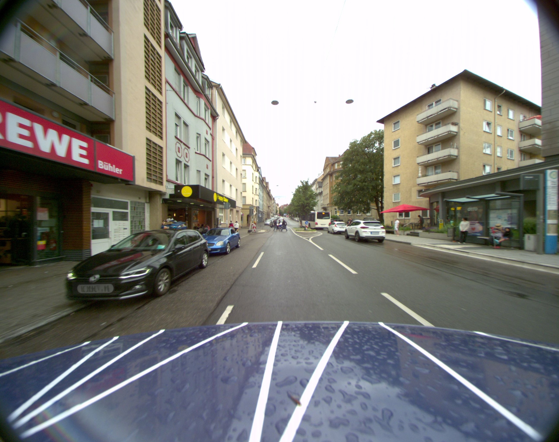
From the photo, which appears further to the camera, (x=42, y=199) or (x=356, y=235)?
(x=356, y=235)

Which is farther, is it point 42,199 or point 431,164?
point 431,164

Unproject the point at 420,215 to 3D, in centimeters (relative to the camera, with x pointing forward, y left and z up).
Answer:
(2397, -1711, 91)

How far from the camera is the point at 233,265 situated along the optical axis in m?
7.68

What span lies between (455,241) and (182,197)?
1779cm

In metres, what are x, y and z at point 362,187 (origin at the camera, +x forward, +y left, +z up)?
(34.15, -14.21, 6.14)

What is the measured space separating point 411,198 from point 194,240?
3046cm

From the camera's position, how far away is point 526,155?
28695 millimetres

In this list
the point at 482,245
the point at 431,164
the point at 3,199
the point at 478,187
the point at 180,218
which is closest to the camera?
the point at 3,199

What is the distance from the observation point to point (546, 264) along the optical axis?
691 cm

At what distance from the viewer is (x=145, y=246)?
19.8ft

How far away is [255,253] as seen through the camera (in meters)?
10.3

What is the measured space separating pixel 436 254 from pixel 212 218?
18.7m

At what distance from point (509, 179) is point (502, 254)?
27.6 ft

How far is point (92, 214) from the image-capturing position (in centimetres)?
812

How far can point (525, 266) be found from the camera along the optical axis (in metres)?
6.82

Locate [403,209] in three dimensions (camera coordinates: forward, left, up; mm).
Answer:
(21971, -13799, 1576)

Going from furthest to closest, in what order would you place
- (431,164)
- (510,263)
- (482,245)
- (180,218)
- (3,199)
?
1. (431,164)
2. (180,218)
3. (482,245)
4. (510,263)
5. (3,199)

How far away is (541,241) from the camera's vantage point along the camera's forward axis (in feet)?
26.4

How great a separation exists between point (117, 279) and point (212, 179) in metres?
18.5

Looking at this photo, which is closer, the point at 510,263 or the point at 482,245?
the point at 510,263

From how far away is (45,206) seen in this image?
747 cm

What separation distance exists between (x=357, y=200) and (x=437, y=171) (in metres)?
12.2
